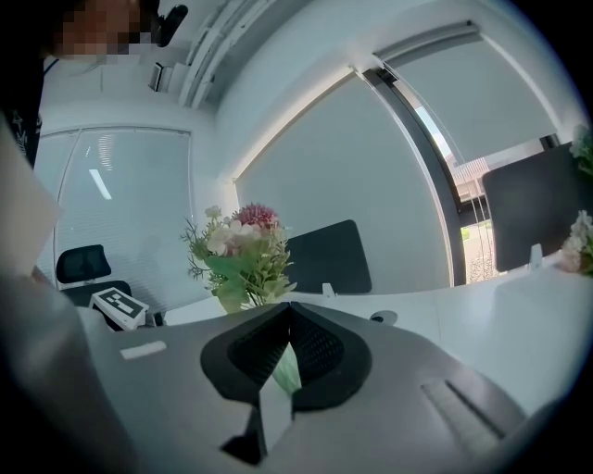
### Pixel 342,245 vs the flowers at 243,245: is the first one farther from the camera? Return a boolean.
True

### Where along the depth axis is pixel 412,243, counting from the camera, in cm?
41.9 centimeters

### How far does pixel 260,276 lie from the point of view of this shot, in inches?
6.3 inches

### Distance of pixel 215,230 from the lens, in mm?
156 millimeters

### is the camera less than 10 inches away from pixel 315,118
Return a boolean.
False

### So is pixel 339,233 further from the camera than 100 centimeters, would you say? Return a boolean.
False

